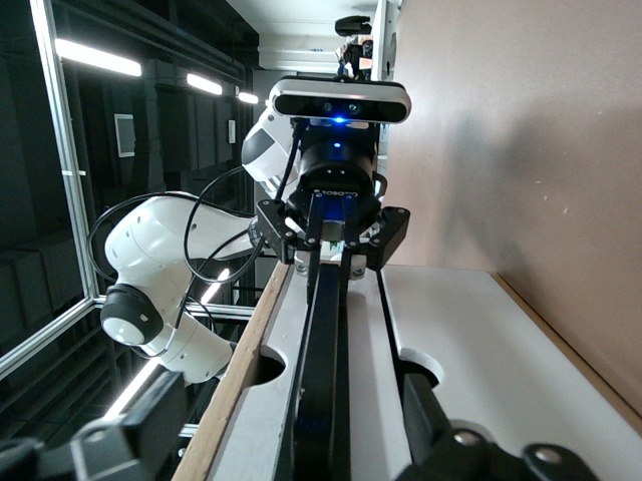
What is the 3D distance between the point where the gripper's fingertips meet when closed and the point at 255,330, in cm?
6.8

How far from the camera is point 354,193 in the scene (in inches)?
12.30

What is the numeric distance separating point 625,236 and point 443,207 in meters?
0.375

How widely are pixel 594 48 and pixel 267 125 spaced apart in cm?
28.6

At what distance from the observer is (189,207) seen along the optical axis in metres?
0.492

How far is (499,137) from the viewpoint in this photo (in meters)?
0.385

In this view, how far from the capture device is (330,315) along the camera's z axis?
199mm

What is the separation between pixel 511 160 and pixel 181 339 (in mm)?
539

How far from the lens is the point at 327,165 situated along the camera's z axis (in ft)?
0.994

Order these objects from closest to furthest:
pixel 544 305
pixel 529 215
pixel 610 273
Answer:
pixel 610 273 → pixel 544 305 → pixel 529 215

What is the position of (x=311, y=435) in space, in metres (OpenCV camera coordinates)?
(-0.004, 0.065, 0.130)

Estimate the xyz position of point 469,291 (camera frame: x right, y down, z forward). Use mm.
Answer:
(116, 39, 308)

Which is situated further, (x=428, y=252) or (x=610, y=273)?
(x=428, y=252)

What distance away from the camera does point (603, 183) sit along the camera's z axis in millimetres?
226

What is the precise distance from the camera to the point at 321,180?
0.310m

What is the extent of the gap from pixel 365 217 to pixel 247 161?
19.2cm

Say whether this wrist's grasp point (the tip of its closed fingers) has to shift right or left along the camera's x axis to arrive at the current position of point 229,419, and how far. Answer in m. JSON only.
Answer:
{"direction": "left", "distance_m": 0.028}

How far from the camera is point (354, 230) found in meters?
0.274

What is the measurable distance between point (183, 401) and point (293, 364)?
60 millimetres

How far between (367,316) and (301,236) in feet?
0.251

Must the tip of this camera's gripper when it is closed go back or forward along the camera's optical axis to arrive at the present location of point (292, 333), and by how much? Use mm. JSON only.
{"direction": "forward", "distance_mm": 58}

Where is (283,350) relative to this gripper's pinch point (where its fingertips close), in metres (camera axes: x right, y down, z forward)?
(-0.010, -0.002, 0.042)

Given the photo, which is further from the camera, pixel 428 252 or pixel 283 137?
pixel 428 252

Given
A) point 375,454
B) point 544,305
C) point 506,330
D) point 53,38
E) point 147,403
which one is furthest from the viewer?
point 53,38

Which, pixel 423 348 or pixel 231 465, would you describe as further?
pixel 423 348

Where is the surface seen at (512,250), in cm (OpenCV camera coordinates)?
(16.7, 0.7, 34.1)

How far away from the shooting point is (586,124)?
24.5cm
